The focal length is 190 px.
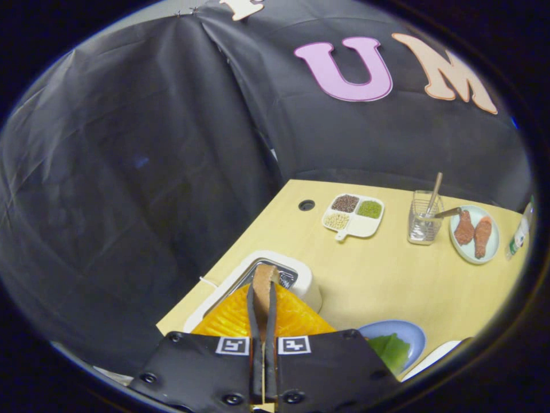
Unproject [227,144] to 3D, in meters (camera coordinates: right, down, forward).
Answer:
(-0.203, -0.311, 0.766)

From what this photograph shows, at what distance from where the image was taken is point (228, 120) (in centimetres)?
72.5

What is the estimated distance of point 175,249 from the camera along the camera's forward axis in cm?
63.5

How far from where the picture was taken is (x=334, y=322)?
0.920 ft

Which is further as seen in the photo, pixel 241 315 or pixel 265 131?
pixel 265 131

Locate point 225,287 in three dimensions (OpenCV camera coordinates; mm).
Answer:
(-73, 140, 252)

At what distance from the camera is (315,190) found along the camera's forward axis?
66.9cm

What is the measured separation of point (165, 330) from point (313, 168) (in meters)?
0.892

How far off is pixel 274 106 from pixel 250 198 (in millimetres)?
498

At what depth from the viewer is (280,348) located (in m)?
0.059

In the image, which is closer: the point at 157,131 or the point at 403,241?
the point at 403,241

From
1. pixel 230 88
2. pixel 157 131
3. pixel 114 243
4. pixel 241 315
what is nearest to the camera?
pixel 241 315

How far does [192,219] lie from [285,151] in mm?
524

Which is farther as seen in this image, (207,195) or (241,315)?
(207,195)

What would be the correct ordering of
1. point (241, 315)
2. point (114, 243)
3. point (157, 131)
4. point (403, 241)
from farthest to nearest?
1. point (157, 131)
2. point (114, 243)
3. point (403, 241)
4. point (241, 315)

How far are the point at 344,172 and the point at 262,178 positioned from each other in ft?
1.240

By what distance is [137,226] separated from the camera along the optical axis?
51.6 cm

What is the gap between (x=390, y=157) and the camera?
0.584m

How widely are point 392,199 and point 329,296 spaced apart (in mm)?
377

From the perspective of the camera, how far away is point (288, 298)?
4.54 inches

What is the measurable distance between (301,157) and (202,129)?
1.505 feet

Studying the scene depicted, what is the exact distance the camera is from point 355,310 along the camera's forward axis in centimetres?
28.9

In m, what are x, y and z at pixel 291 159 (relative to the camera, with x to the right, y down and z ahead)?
(0.077, -0.250, 0.840)
